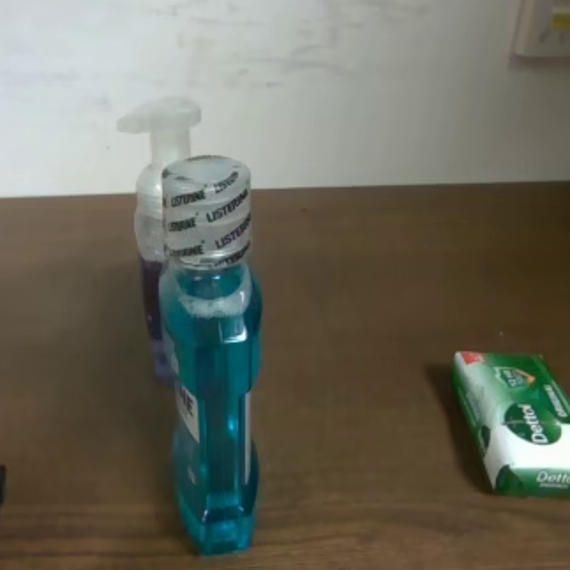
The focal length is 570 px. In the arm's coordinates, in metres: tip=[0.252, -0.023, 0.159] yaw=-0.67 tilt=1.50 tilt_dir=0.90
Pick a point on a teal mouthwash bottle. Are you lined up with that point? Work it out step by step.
Teal mouthwash bottle: at (209, 286)
Spot straight below the gripper: below the picture
Error right in the picture ≈ -0.019 m
Error up in the picture ≈ 0.106 m
Picture right, in the arm's axes = (cos(yaw), sin(yaw)) = (cos(-0.67), sin(-0.67)) = (0.784, -0.621)
Picture up, in the arm's axes = (-sin(yaw), cos(yaw)) = (0.621, 0.784)
Move = error right · picture right + error up · picture up = -0.019 · (0.784, -0.621) + 0.106 · (0.621, 0.784) = (0.051, 0.095) m
New position = tip + move = (0.252, -0.023) + (0.051, 0.095) = (0.303, 0.072) m
Length of the move = √(0.051² + 0.095²) = 0.108 m
Lined up (within 0.02 m)? 0.108 ≥ 0.02, so no
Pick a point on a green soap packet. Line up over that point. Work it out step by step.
Green soap packet: at (526, 426)
Spot straight below the gripper: below the picture
Error right in the picture ≈ 0.135 m
Error up in the picture ≈ 0.145 m
Picture right, in the arm's axes = (cos(yaw), sin(yaw)) = (cos(-0.67), sin(-0.67)) = (0.784, -0.621)
Picture up, in the arm's axes = (-sin(yaw), cos(yaw)) = (0.621, 0.784)
Move = error right · picture right + error up · picture up = 0.135 · (0.784, -0.621) + 0.145 · (0.621, 0.784) = (0.196, 0.030) m
New position = tip + move = (0.252, -0.023) + (0.196, 0.030) = (0.448, 0.007) m
Length of the move = √(0.196² + 0.030²) = 0.198 m
Lined up before moving (within 0.02 m)? 0.198 ≥ 0.02, so no
